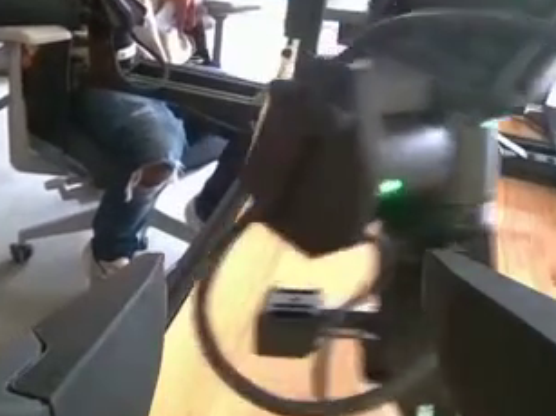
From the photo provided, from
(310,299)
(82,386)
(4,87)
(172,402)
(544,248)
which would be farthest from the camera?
(4,87)

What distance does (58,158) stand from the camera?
51.56 inches

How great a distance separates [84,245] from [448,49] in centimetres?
156.9

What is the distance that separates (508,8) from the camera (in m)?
0.246

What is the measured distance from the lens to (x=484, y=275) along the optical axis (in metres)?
0.094

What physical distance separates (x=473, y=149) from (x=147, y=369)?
217 mm

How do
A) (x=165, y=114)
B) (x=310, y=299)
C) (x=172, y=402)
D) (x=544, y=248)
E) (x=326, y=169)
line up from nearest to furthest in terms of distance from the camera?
(x=326, y=169), (x=310, y=299), (x=172, y=402), (x=544, y=248), (x=165, y=114)

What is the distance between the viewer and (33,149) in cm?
135.6

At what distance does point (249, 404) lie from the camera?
0.359 metres

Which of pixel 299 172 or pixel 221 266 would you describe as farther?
pixel 221 266

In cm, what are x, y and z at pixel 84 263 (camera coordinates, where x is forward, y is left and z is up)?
(160.7, 53.6, -15.1)

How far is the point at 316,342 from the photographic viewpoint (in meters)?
0.300

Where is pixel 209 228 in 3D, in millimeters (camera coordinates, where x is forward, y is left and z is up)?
(499, 59, -17)

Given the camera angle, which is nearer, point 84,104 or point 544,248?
point 544,248

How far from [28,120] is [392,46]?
1.264 meters

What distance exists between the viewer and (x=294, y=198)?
23.6cm

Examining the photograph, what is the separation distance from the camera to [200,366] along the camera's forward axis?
0.379m

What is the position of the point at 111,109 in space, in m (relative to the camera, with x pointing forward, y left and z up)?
(1.154, 0.336, 0.199)

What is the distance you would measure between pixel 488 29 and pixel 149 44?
580 millimetres

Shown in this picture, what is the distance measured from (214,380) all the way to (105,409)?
0.310 metres

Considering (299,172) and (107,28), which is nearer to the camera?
(299,172)

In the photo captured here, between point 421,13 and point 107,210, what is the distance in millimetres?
1120

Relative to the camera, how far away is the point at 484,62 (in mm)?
247
